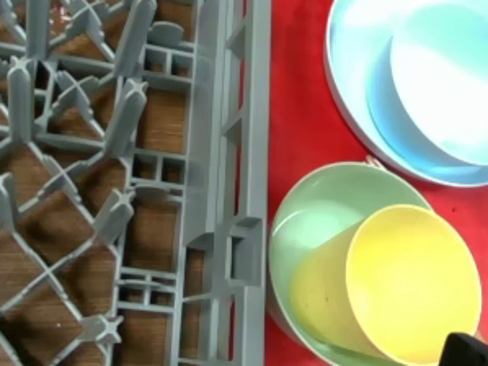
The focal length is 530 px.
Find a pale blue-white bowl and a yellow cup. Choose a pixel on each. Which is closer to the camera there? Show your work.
Pale blue-white bowl: at (451, 90), depth ~ 40.5 cm
Yellow cup: at (385, 290), depth ~ 30.7 cm
Comparison: 30.7 < 40.5
Closer: yellow cup
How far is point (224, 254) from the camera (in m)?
0.25
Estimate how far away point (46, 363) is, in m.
0.28
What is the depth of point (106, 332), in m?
0.27
